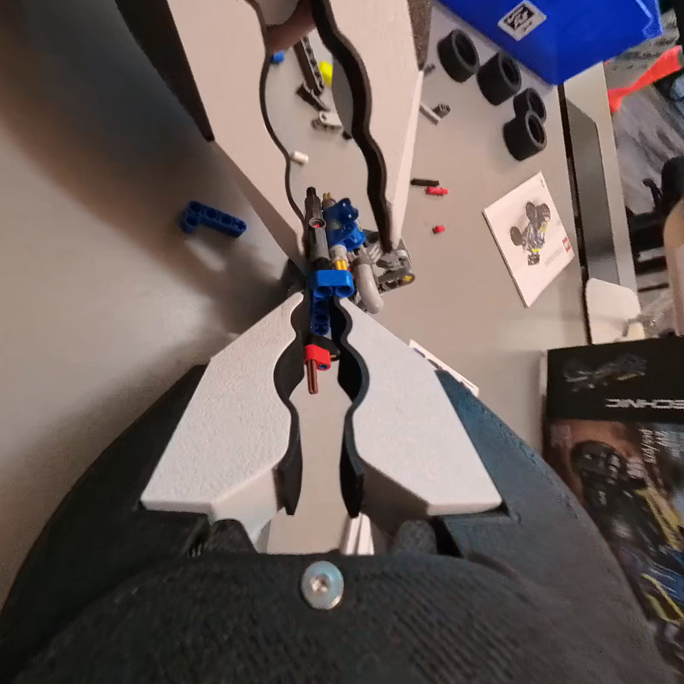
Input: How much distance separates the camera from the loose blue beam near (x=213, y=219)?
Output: About 0.183 m.
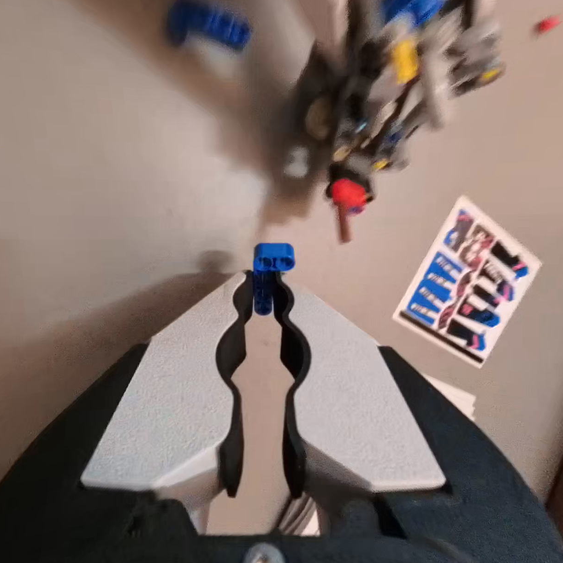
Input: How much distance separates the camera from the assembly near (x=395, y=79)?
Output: About 0.110 m.
